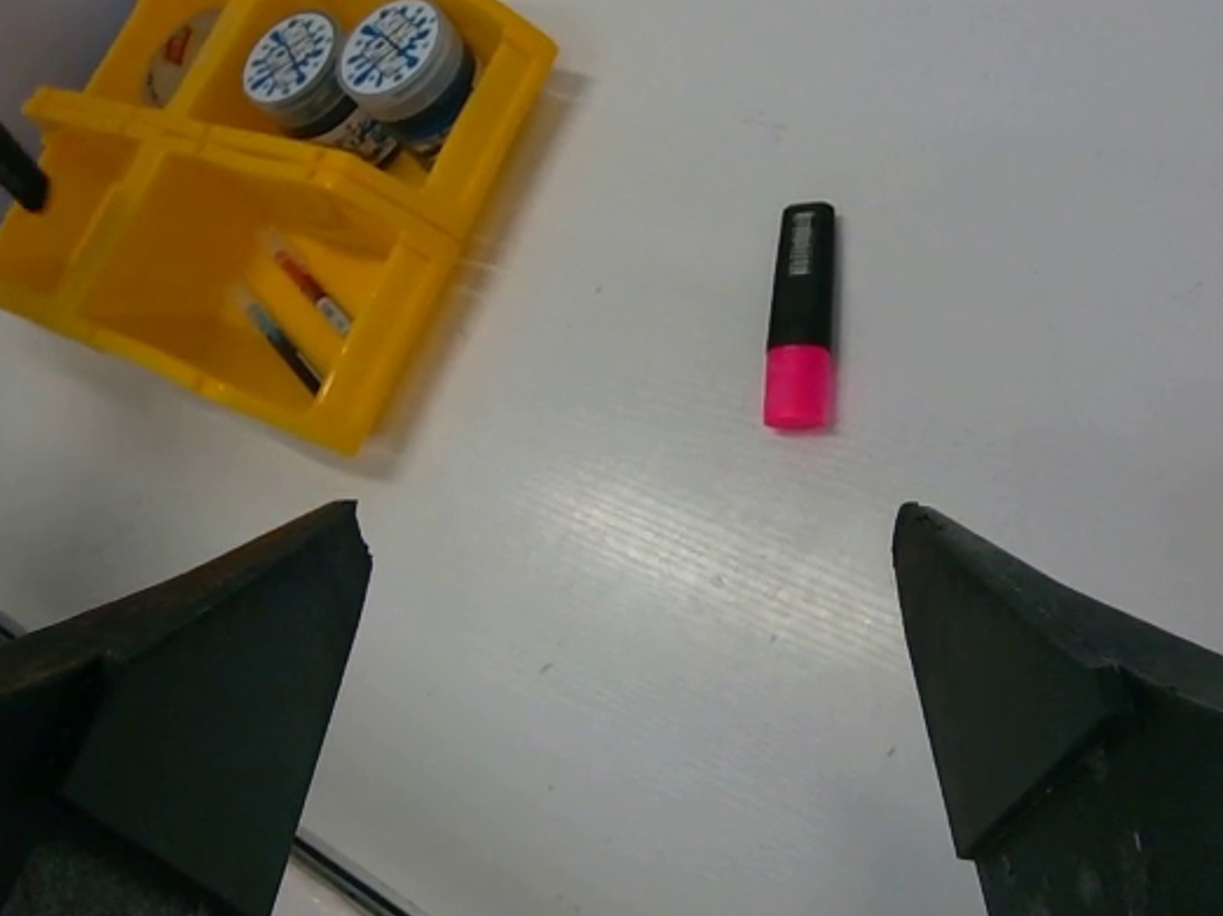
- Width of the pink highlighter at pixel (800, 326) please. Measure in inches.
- 1.0 inches
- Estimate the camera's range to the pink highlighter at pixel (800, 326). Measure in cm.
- 38.6 centimeters
